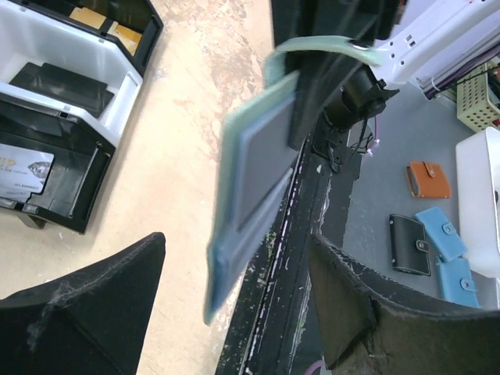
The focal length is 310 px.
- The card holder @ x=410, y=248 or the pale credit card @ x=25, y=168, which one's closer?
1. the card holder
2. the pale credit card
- 2.
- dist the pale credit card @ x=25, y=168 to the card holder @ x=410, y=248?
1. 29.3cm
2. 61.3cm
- 2.
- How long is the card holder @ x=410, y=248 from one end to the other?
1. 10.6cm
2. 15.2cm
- 1.
